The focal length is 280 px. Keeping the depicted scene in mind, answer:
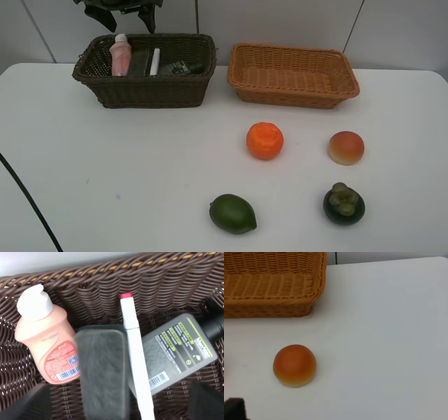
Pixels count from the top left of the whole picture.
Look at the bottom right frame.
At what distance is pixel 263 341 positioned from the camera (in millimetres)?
511

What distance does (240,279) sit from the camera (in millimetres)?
647

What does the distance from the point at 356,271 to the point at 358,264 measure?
2.8 centimetres

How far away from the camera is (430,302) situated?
57.9cm

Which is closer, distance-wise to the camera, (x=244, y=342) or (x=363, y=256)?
(x=244, y=342)

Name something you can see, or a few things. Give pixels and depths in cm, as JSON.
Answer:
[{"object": "peach", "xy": [294, 365], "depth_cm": 41.3}]

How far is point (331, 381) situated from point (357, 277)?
29.1 centimetres

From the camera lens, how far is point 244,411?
117mm

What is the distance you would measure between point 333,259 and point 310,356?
0.36 metres

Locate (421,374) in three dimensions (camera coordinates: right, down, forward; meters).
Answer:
(0.140, 0.063, 0.454)

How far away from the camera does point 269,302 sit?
0.49 meters

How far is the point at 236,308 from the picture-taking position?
20.39 inches

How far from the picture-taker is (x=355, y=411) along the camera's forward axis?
41.1 cm

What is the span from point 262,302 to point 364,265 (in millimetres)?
293

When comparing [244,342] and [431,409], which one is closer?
[431,409]

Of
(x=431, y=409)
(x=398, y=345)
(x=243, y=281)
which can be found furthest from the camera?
(x=243, y=281)

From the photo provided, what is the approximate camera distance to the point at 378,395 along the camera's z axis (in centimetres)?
42.9

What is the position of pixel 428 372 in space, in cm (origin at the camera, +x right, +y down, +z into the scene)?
(15.2, 6.0, 45.7)
